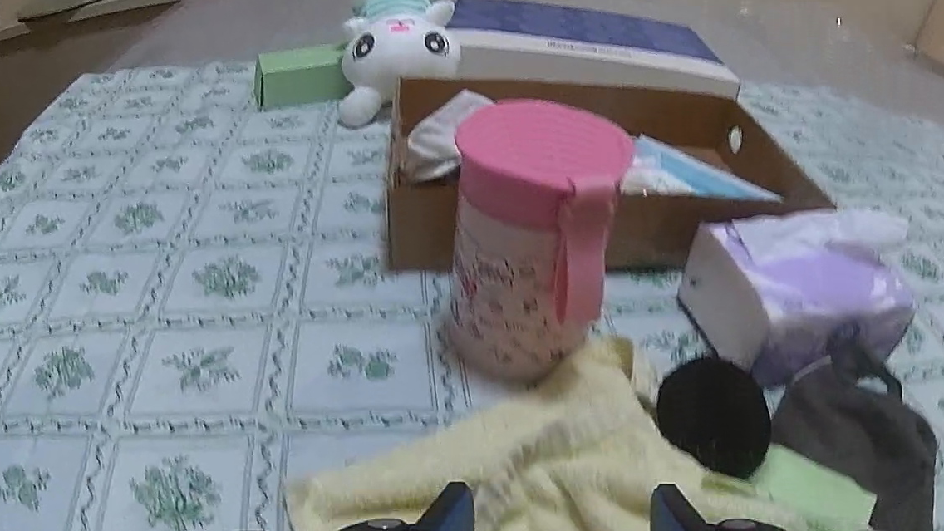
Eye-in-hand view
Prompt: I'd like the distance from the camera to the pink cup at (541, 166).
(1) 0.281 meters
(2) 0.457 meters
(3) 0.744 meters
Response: (1) 0.281 meters

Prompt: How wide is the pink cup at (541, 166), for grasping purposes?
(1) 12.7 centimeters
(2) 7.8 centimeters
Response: (2) 7.8 centimeters

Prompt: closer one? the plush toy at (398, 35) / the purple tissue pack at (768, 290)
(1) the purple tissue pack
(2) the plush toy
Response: (1) the purple tissue pack

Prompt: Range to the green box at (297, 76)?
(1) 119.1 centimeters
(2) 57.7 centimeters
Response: (2) 57.7 centimeters

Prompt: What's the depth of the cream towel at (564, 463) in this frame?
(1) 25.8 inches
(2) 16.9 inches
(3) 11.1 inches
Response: (3) 11.1 inches

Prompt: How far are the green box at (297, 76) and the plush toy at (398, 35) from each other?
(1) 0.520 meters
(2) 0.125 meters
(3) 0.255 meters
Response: (2) 0.125 meters

